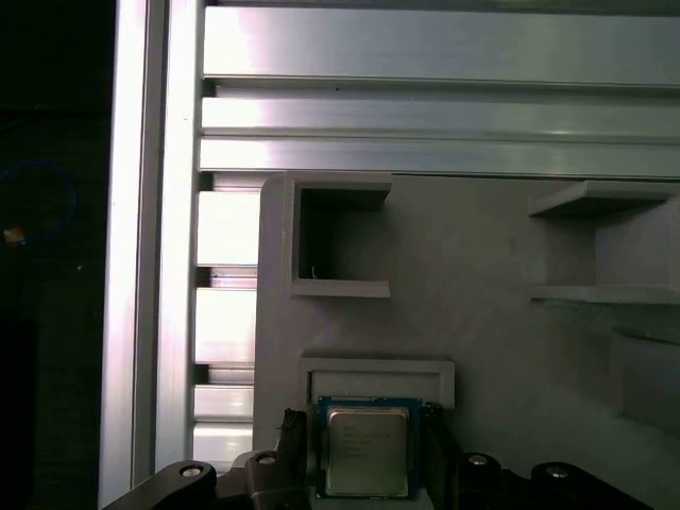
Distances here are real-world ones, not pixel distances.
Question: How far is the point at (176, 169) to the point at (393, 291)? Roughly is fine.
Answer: 10 centimetres.

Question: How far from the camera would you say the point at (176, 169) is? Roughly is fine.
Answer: 17 centimetres.

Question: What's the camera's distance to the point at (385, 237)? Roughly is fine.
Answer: 17 centimetres.

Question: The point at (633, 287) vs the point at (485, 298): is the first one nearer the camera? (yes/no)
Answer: Yes.

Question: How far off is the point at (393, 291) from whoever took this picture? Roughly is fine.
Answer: 17 centimetres.

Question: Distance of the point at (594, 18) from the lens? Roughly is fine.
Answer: 18 centimetres.

